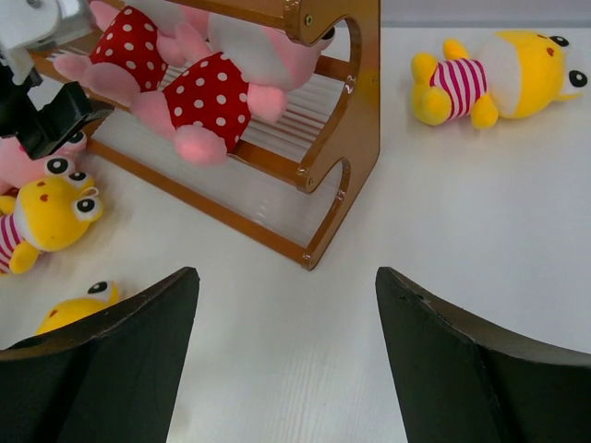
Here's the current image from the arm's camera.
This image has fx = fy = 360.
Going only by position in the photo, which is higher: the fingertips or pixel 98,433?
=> The fingertips.
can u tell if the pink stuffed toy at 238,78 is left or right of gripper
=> Left.
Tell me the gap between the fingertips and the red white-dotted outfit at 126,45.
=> Around 32.7 cm.
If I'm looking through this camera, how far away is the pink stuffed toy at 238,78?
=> Around 31.5 cm.
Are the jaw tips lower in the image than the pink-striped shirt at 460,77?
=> Yep.
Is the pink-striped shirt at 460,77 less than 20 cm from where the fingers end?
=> Nope.
